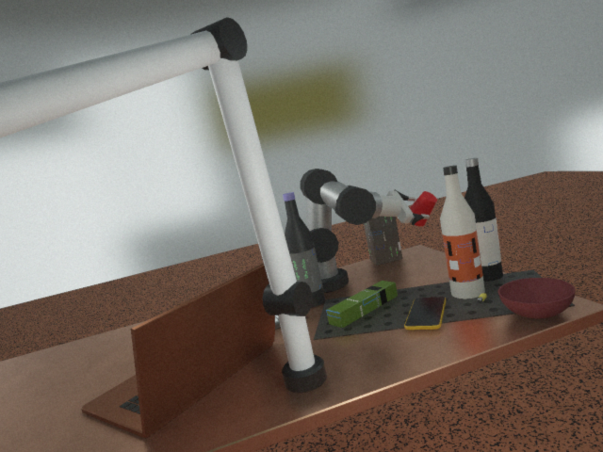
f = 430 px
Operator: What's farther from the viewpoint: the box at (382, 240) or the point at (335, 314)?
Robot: box at (382, 240)
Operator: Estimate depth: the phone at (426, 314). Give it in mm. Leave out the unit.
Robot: 910
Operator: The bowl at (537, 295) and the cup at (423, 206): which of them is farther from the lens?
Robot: cup
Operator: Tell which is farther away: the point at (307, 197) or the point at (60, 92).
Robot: point at (307, 197)
